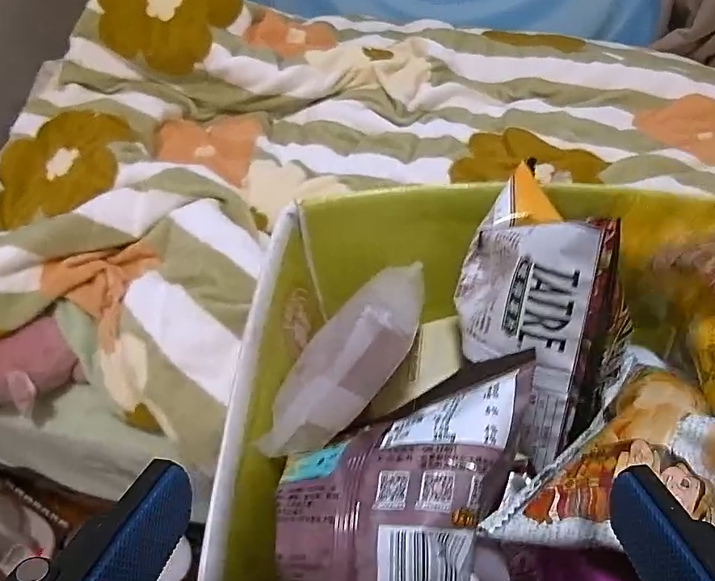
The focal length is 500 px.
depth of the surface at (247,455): 17.8 centimeters
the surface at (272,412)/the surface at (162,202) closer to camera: The surface at (272,412)
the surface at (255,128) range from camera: 86.0 centimeters
